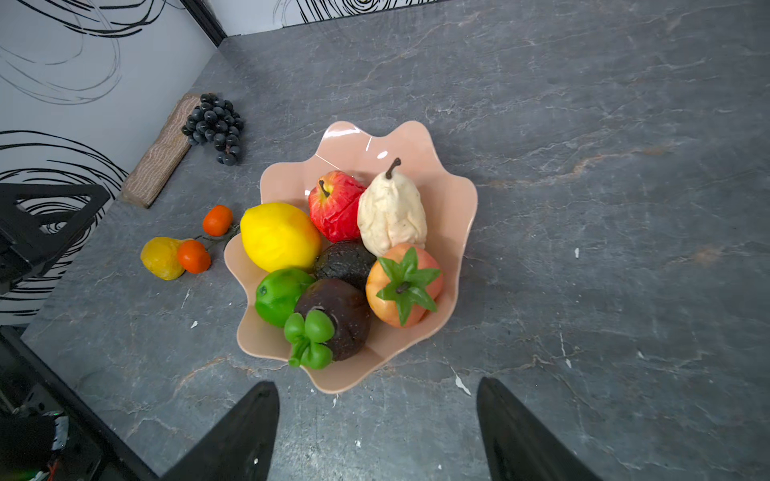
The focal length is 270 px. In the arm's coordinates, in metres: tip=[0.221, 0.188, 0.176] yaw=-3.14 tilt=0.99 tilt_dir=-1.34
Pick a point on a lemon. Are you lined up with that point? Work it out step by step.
Lemon: pixel (279, 233)
Going straight down, the gripper lands at: (435, 389)
Gap right in the picture ≈ -0.121 m
Gap up in the picture ≈ 0.122 m
Picture right, in the arm's axes = (cos(yaw), sin(yaw)) = (cos(-3.14), sin(-3.14)) = (-1.000, -0.002)
Picture up, in the arm's axes = (-sin(yaw), cos(yaw)) = (0.002, -1.000)
Move = gap right · picture right + gap up · picture up = -0.121 · (-1.000, -0.002) + 0.122 · (0.002, -1.000) = (0.121, -0.122) m
Goal = tip + move = (0.221, 0.188) + (0.121, -0.122) = (0.342, 0.066) m
Distance to move = √(0.121² + (-0.122)²) = 0.172 m
Lined up (within 0.02 m)? 0.172 ≥ 0.02, so no
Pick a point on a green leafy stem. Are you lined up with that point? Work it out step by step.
Green leafy stem: pixel (311, 331)
Going straight down, the gripper lands at: (435, 389)
Gap right in the picture ≈ -0.068 m
Gap up in the picture ≈ 0.033 m
Picture right, in the arm's axes = (cos(yaw), sin(yaw)) = (cos(-3.14), sin(-3.14)) = (-1.000, -0.002)
Picture up, in the arm's axes = (-sin(yaw), cos(yaw)) = (0.002, -1.000)
Move = gap right · picture right + gap up · picture up = -0.068 · (-1.000, -0.002) + 0.033 · (0.002, -1.000) = (0.068, -0.033) m
Goal = tip + move = (0.221, 0.188) + (0.068, -0.033) = (0.289, 0.155) m
Distance to move = √(0.068² + (-0.033)²) = 0.076 m
Lined up (within 0.02 m)? 0.076 ≥ 0.02, so no
